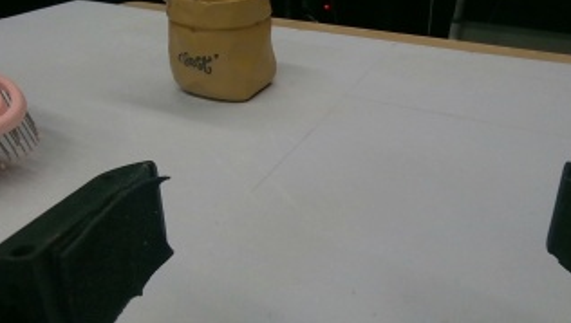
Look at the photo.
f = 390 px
Q: distance between the pot near 219,36 and the point at 237,280? Measure in centimetres. -> 18.2 centimetres
how far away is the point at 192,242 from the camera in this shot
Measure in centimetres. -> 19.3 centimetres, roughly.
What's the depth of the pot near 219,36 in this frame? Measure in centimetres. -> Roughly 28.6 centimetres.
Can you estimate how far the point at 311,94 is from the point at 96,278? Measure in centimetres. -> That's roughly 27.0 centimetres.
Now determine: the point at 96,278 or the point at 219,248, which is farther from the camera? -> The point at 219,248, it's more distant.
Can you tell how far the point at 237,280 is from the camera? Measure in centimetres. -> Roughly 17.2 centimetres.
How far into the scene is the point at 331,85, counting from the camera? Measure in centimetres. -> It's 33.5 centimetres away.
